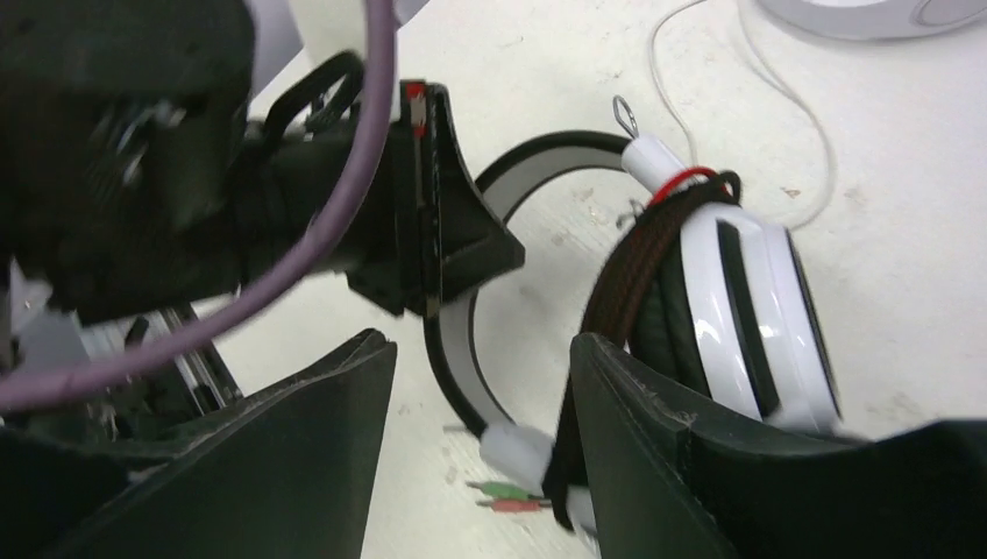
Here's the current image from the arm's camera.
Of the two sideways gaps around the black-and-white headset, is the gap to the left border the larger one?
Answer:
Yes
Holding the black-and-white headset still, which way must the gripper be shifted, right or left as the camera sees it, to end up at the black-and-white headset?
Answer:
Right
From the point of view of a person staring straight into this camera, is the black ear cup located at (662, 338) toward their left or right?
Answer:
Left
To push the black ear cup off the nearer of the photo's left and right edges, which side of it do I poke, right or left?
Answer:
Left
